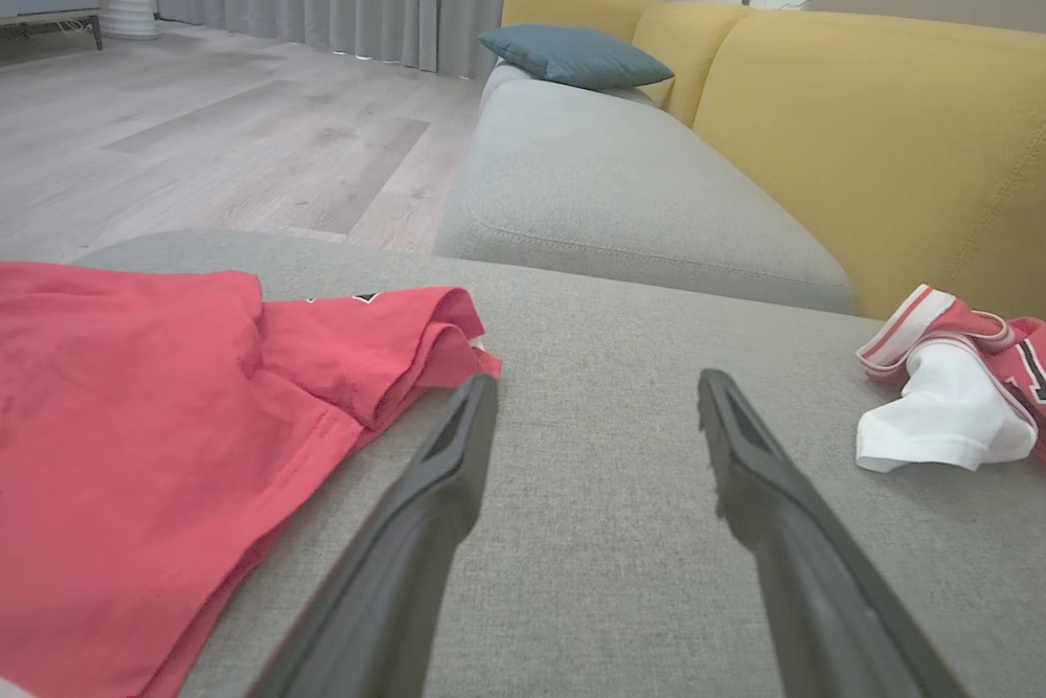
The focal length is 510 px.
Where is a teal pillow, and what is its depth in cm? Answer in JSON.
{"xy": [582, 58], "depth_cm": 151.5}
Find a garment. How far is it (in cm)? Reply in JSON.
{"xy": [150, 403], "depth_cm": 18.7}
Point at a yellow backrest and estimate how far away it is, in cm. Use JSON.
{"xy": [982, 155], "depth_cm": 58.5}
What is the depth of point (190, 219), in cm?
109.5
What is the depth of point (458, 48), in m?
3.25
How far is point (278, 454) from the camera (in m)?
0.20
